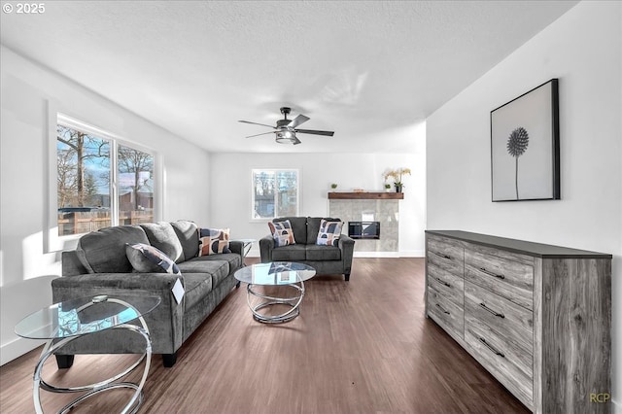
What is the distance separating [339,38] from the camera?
6.56 feet

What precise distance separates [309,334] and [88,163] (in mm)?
3203

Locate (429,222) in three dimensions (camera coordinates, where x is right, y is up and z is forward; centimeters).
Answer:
(168, -21, 374)

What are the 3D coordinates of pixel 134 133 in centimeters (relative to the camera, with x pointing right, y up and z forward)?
(-249, 104, 372)

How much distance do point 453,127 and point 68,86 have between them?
13.8 feet

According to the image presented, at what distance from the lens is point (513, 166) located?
2.16 m

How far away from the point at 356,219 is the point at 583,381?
492 centimetres

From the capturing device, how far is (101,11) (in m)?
1.72

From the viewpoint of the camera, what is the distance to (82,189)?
3.02 m

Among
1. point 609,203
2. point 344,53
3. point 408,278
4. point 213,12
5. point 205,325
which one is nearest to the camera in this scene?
point 609,203

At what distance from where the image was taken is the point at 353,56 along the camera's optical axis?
2.25m

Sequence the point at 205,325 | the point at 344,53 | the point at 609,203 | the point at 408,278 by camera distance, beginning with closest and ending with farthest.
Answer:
the point at 609,203 → the point at 344,53 → the point at 205,325 → the point at 408,278

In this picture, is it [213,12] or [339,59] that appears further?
[339,59]

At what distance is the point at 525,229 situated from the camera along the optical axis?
6.79 ft

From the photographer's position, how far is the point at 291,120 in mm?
3363

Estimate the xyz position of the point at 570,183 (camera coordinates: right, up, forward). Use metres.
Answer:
(1.67, 0.15, 1.69)

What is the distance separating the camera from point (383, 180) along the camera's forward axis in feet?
21.0

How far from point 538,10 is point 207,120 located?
148 inches

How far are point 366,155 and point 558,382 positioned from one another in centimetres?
543

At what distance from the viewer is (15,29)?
1.90m

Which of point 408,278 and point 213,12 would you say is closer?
point 213,12

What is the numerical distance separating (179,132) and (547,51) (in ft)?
16.0

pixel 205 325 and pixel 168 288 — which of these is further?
pixel 205 325
